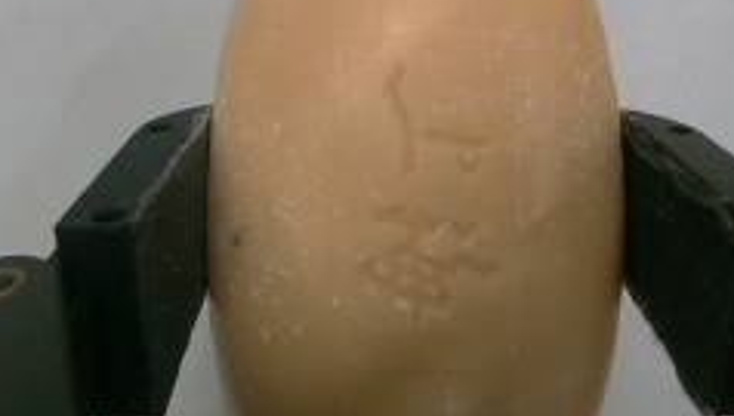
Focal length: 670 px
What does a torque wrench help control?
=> How tightly a bolt is fastened
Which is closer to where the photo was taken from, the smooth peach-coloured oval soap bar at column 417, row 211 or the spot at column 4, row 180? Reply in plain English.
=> That's the smooth peach-coloured oval soap bar at column 417, row 211.
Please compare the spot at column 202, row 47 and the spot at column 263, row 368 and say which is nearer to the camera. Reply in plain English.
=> The closer one is the spot at column 263, row 368.
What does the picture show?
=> A smooth peach-tan object with engraved markings sits between two dark gripper jaws, against a plain grey background.
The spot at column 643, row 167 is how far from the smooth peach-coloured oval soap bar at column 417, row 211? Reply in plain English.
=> About 34 millimeters.
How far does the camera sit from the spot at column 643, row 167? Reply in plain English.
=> It's 93 millimeters away.
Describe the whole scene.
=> A rounded, peach-tan object fills the middle of the view, with worn engraved marks on its face and small pale specks on its surface. Dark gripper jaws sit on its left and right sides. The background is a plain light grey.
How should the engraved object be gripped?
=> Hold it gently and evenly by both sides, so it isn't dented and doesn't slip.
